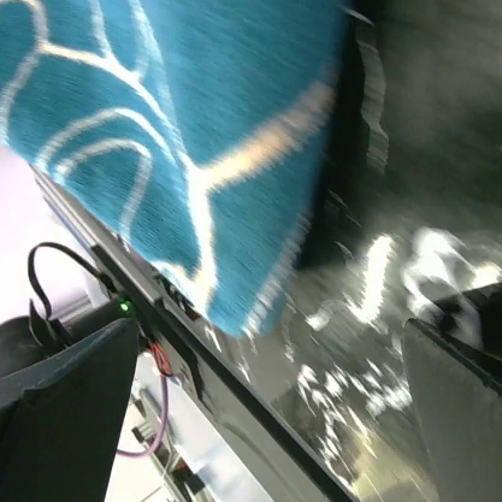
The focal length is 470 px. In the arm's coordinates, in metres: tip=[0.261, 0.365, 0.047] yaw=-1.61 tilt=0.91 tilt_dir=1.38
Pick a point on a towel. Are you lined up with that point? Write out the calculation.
Towel: pixel (177, 89)
Spot straight below the gripper: (350, 276)
Error right in the image ≈ -0.039 m
Error up in the image ≈ 0.064 m
Image right, in the arm's axes = (cos(yaw), sin(yaw)) = (cos(-1.61), sin(-1.61)) = (-0.039, -0.999)
Image up, in the arm's axes = (-sin(yaw), cos(yaw)) = (0.999, -0.039)
Move = error right × image right + error up × image up = -0.039 × (-0.039, -0.999) + 0.064 × (0.999, -0.039) = (0.065, 0.036) m
Goal = tip + move = (0.261, 0.365) + (0.065, 0.036) = (0.326, 0.401) m
Length of the move = √(0.065² + 0.036²) = 0.074 m
Lined up (within 0.02 m)? 0.074 ≥ 0.02, so no
